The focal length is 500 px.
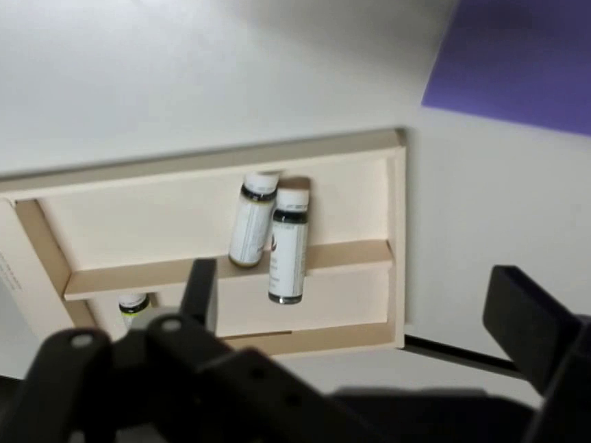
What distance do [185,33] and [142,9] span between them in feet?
0.085

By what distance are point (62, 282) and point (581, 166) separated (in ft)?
1.223

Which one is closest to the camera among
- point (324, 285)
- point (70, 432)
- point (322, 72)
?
point (70, 432)

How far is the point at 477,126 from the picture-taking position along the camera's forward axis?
0.328 meters

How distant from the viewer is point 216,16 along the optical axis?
0.279 metres

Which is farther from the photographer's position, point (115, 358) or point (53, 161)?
point (53, 161)

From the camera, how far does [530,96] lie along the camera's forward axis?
0.318m

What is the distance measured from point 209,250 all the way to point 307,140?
0.370ft

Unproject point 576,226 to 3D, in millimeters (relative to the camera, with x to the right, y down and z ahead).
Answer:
(202, 4, 378)

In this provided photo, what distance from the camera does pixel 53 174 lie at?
12.96 inches

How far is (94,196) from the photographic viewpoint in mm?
339

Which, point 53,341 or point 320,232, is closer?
point 53,341

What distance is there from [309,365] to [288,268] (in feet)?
0.507

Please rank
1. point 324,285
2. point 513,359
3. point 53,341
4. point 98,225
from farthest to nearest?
point 324,285 → point 98,225 → point 513,359 → point 53,341

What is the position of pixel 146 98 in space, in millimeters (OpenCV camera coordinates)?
(-92, -76, 304)

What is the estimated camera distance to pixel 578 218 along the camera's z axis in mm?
373

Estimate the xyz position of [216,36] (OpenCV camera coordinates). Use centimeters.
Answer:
(-4.6, -10.6, 28.5)

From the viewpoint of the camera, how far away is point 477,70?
12.10 inches

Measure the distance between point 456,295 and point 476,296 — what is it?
0.016 m

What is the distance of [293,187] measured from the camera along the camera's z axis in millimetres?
331

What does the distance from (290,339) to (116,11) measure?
27.6cm

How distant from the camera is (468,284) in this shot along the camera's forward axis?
0.407 meters

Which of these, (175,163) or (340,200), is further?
(340,200)
